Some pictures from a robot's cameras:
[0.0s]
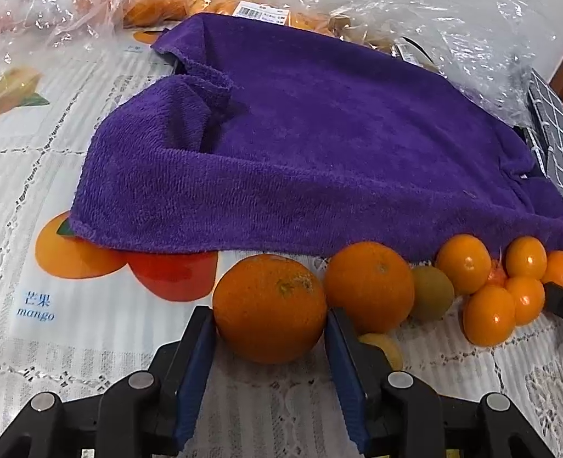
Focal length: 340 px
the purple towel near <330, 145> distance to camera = 21.6 cm
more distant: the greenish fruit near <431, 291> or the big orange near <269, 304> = the greenish fruit
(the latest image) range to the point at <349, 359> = 8.8 cm
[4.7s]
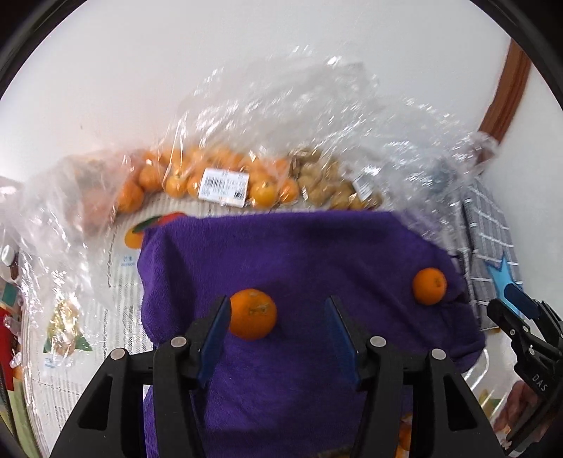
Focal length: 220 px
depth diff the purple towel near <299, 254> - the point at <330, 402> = 7.8 cm
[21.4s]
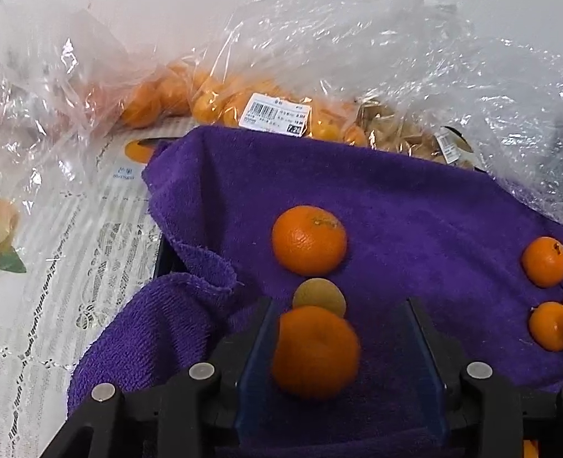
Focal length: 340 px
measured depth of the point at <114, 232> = 19.3 cm
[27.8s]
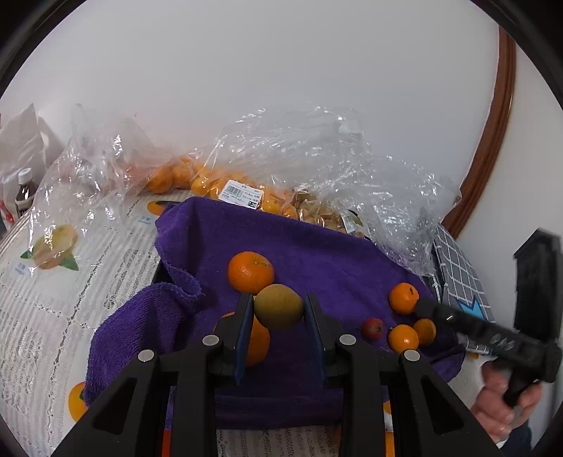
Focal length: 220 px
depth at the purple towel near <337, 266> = 27.6 cm
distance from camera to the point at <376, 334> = 18.3 cm
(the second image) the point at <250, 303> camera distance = 15.9 cm
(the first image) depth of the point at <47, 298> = 10.9 cm
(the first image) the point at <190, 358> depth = 8.4 cm
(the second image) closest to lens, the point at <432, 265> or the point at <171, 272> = the point at <171, 272>
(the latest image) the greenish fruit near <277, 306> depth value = 10.9 cm
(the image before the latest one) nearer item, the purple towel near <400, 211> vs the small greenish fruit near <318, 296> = the small greenish fruit
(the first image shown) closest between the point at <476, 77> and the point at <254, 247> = the point at <254, 247>
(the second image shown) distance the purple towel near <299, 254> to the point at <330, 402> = 15.0 cm
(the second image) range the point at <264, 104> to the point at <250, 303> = 22.8 cm
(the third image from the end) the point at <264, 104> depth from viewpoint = 22.7 cm
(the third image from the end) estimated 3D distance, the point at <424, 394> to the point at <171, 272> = 18.8 cm
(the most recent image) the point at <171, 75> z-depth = 26.1 cm
